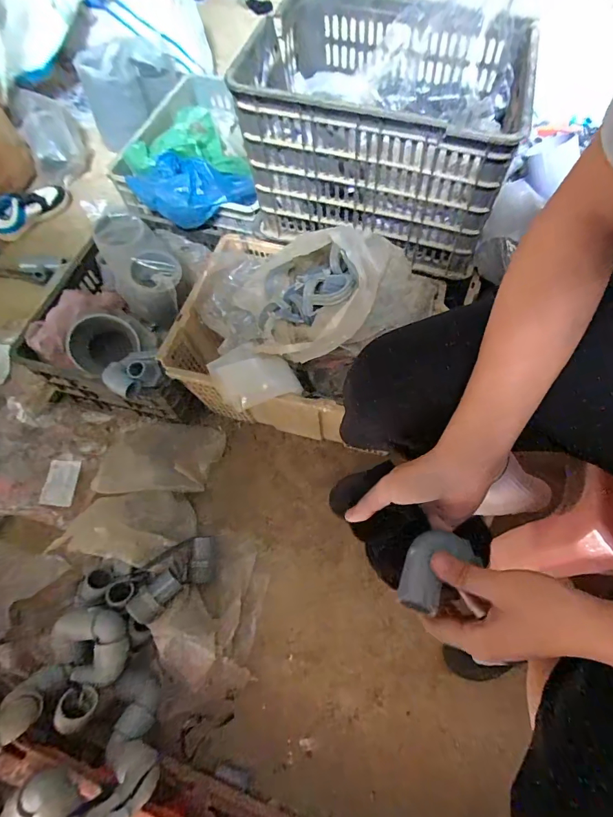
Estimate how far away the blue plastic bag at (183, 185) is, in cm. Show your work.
Edges: (145, 168), (250, 207)
Actual size ≈ 24.7 cm
Size in pixels = √((250 - 145)² + (207 - 168)²) = 112 px
Focal length ≈ 400 px
Distance from the camera = focal length × actual size / size in pixels = 400 × 24.7 / 112 = 88.2 cm
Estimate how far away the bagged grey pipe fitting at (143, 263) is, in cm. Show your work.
Edges: (103, 215), (176, 316)
Actual size ≈ 26.7 cm
Size in pixels = √((176 - 103)² + (316 - 215)²) = 125 px
Distance from the camera = focal length × actual size / size in pixels = 400 × 26.7 / 125 = 85.4 cm
